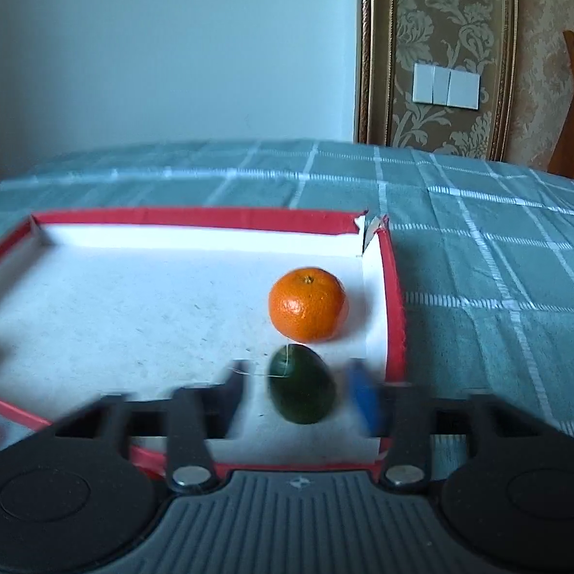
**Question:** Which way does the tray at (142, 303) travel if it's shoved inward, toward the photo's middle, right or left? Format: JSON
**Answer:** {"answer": "right"}

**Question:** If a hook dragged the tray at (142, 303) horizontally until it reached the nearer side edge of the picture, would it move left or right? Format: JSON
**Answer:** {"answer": "left"}

